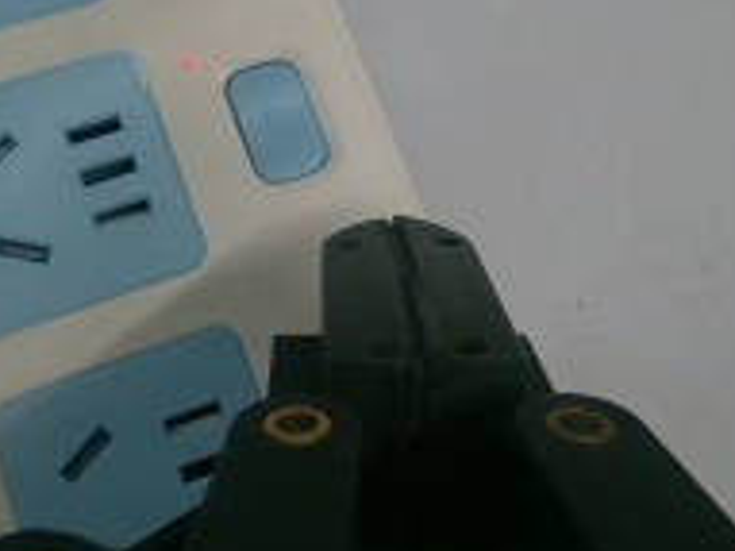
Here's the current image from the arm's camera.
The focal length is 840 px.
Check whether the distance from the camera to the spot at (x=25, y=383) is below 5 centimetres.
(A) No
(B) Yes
(A) No

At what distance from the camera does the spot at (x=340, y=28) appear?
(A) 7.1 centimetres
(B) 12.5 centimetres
(B) 12.5 centimetres

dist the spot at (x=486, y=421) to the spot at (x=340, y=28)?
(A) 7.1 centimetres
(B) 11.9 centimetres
(A) 7.1 centimetres

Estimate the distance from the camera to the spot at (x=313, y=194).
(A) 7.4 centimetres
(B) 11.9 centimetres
(B) 11.9 centimetres

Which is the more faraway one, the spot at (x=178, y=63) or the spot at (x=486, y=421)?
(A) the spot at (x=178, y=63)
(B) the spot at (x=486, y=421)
(A) the spot at (x=178, y=63)

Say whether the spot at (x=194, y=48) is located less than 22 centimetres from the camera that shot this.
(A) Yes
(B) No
(A) Yes

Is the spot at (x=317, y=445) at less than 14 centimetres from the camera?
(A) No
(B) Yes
(B) Yes

